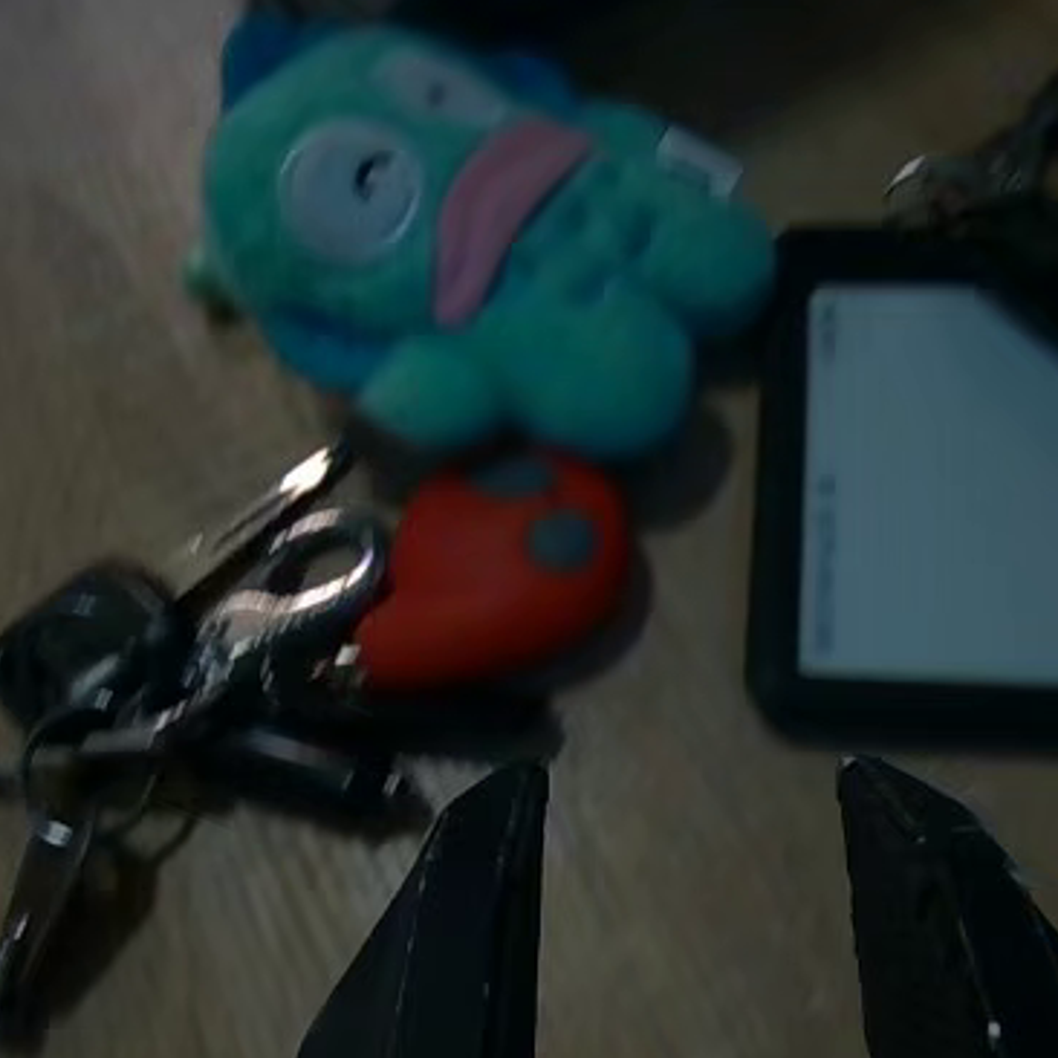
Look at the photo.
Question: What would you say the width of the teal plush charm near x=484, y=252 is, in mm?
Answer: I'd estimate 100 millimetres.

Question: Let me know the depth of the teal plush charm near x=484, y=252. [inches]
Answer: Approximately 8 inches.

